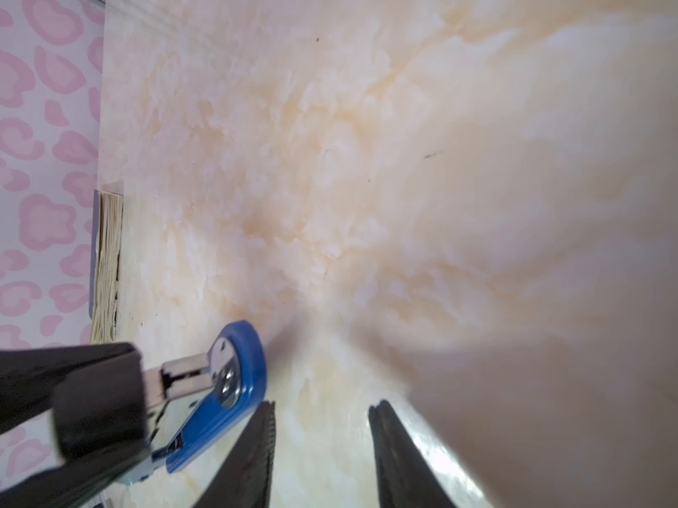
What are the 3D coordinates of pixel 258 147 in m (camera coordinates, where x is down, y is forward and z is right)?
(-0.058, 0.162, -0.047)

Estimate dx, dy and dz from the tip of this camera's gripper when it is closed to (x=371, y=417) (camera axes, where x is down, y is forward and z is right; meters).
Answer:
(0.005, 0.010, 0.019)

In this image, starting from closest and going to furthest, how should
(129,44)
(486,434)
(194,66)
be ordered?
1. (486,434)
2. (194,66)
3. (129,44)

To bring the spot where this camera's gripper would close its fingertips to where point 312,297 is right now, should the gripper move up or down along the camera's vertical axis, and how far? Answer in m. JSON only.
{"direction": "up", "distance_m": 0.031}

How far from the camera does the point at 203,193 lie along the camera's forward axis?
20.6 centimetres

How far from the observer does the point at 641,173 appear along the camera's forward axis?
70mm

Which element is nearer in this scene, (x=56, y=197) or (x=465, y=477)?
(x=465, y=477)

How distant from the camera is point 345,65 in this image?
12.4 centimetres

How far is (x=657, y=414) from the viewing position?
2.66 inches

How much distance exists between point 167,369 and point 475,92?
0.141 meters

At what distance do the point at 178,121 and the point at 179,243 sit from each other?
99mm

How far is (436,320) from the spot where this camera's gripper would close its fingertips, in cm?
5.0

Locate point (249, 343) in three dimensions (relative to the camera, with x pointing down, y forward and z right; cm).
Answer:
(3.5, 11.8, -3.8)

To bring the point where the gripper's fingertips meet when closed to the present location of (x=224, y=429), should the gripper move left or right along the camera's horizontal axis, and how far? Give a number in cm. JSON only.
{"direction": "left", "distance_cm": 4.4}

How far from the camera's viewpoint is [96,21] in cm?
47.1

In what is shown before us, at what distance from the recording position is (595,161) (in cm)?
7.5

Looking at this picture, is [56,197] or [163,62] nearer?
[163,62]

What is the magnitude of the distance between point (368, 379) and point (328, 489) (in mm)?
56

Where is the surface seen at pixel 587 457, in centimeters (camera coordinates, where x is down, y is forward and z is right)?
(4.7, 7.4, 6.2)

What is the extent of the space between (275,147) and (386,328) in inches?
4.14

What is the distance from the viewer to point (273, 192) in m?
0.153

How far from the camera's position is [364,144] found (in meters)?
0.117

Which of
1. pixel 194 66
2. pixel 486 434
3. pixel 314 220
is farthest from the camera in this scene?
pixel 194 66

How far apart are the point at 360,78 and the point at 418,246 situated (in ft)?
0.230

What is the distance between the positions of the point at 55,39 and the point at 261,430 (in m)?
0.684

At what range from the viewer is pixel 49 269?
477 mm
